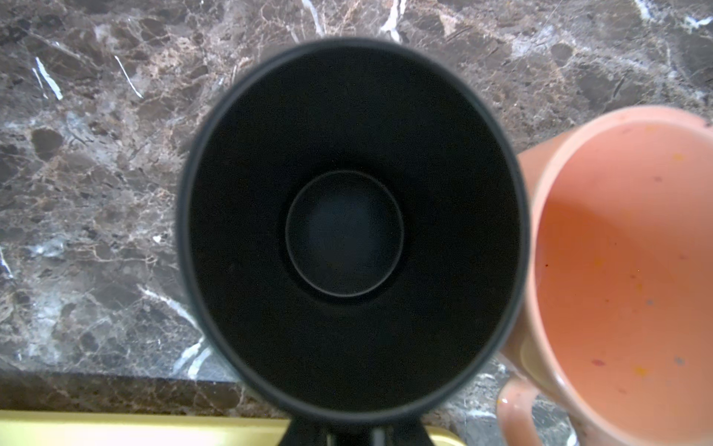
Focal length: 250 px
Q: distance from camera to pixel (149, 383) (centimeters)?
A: It's roughly 13.8 centimeters from the lens.
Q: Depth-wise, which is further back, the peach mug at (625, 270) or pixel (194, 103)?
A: Pixel (194, 103) is deeper.
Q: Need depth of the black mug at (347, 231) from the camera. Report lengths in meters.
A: Roughly 0.131 meters.
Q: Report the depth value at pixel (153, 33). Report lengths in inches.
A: Approximately 5.9 inches.
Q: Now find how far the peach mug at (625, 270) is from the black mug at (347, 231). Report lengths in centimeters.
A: About 12.8 centimeters, straight-line.
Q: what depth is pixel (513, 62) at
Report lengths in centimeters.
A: Estimated at 17.4 centimeters.
